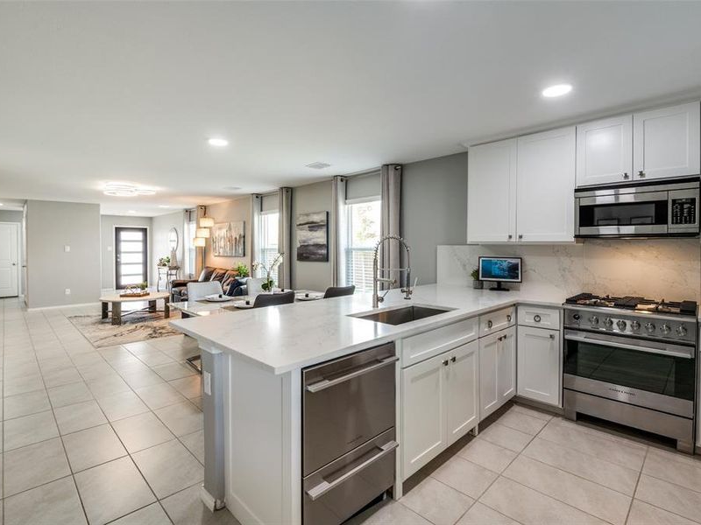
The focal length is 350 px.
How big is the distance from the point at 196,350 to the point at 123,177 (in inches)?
119

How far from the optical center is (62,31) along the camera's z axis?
71.2 inches

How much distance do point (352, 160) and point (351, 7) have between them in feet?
9.14

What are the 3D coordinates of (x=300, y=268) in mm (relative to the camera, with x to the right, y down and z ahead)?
(-891, 102, 6205)

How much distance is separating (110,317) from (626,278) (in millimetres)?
8028

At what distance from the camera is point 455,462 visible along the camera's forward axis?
89.6 inches

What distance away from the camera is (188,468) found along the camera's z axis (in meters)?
2.24

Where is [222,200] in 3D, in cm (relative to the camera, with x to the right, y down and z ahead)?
(-307, -148, 839)

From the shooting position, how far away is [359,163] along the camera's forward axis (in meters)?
4.54

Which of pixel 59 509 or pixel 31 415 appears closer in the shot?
pixel 59 509

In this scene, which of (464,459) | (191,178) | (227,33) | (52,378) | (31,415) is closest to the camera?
(227,33)

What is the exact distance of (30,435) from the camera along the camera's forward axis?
2628mm

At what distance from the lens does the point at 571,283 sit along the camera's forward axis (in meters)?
3.28

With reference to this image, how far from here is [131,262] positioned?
12558 mm

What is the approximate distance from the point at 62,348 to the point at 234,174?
11.2 ft

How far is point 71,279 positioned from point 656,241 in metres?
10.9

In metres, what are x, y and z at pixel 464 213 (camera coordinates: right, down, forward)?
(1.31, -0.55, 3.98)

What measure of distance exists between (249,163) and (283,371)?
12.6 ft

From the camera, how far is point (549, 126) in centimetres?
304

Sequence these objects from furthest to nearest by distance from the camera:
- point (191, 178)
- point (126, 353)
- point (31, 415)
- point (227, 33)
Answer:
point (191, 178)
point (126, 353)
point (31, 415)
point (227, 33)

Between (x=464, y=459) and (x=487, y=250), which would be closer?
(x=464, y=459)

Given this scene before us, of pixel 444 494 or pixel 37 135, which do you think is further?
pixel 37 135

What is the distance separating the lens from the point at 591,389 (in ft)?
8.83
